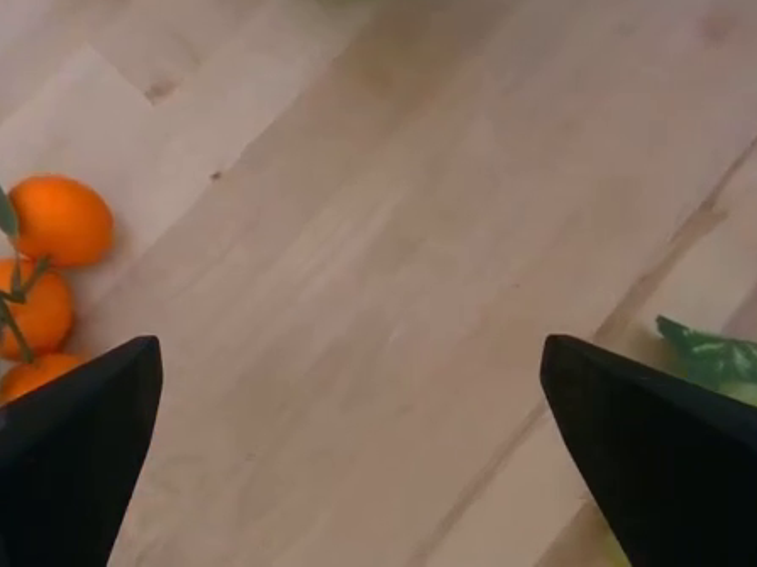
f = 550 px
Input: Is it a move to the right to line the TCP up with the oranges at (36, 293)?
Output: No
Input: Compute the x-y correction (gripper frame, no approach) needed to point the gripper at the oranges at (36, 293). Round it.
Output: Left by 12 centimeters; down by 3 centimeters
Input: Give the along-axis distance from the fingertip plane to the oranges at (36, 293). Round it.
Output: 11 centimeters
